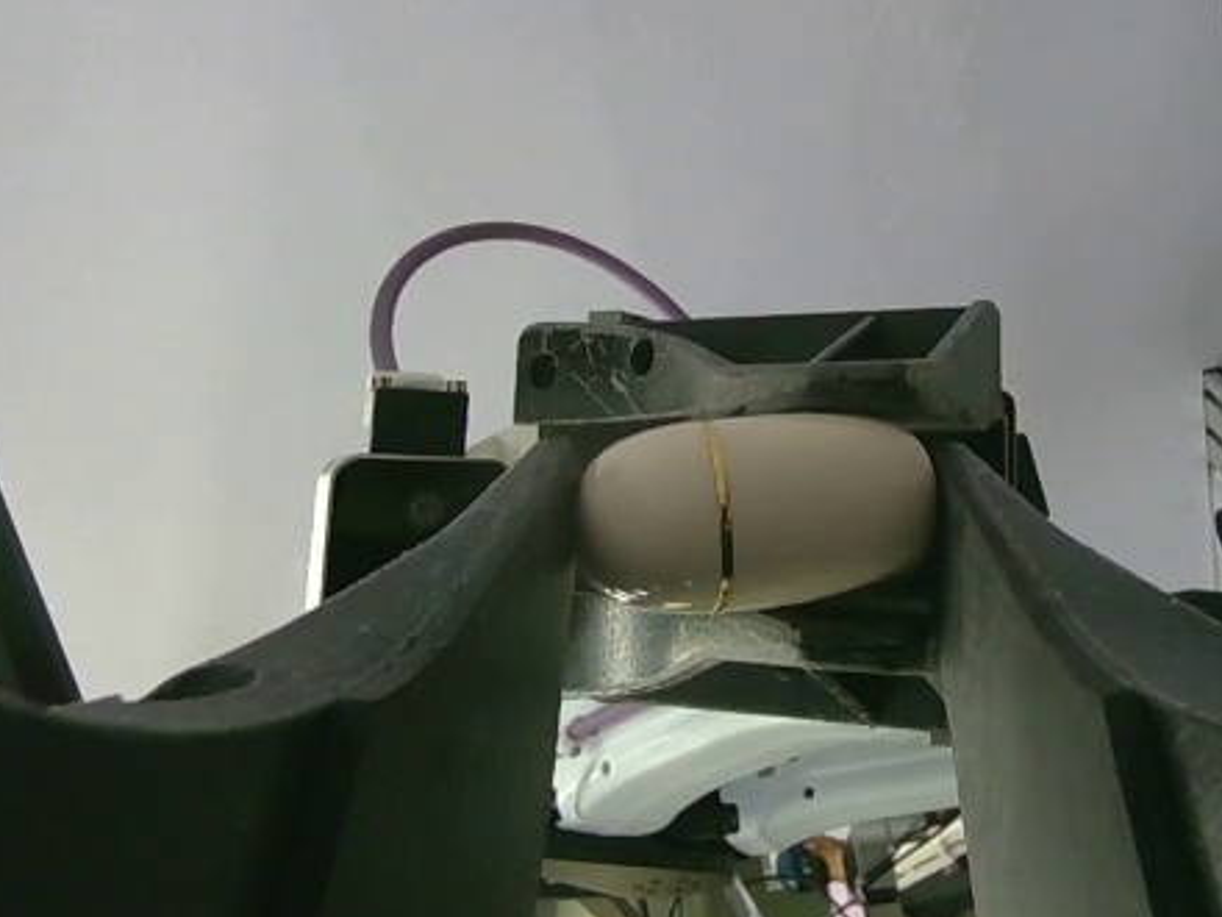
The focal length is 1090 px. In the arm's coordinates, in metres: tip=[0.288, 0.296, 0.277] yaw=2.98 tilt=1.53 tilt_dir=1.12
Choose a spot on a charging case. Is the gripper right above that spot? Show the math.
Charging case: pixel (751, 512)
Going straight down, the gripper lands at: (864, 445)
Gap right in the image: about -0.003 m
Gap up in the image: about 0.014 m, ignoring height (the point only appears below the landing spot because of the viewpoint)
Image right, in the arm's axes = (cos(yaw), sin(yaw)) = (cos(2.98), sin(2.98)) = (-0.987, 0.161)
Image up, in the arm's axes = (-sin(yaw), cos(yaw)) = (-0.161, -0.987)
Move = gap right * image right + gap up * image up = -0.003 * (-0.987, 0.161) + 0.014 * (-0.161, -0.987) = (0.001, -0.014) m
Target = tip + move = (0.288, 0.296) + (0.001, -0.014) = (0.289, 0.282) m
Length of the move = sqrt(0.001^2 + (-0.014)^2) = 0.014 m
Lined up (within 0.02 m)? 0.014 < 0.02, so yes
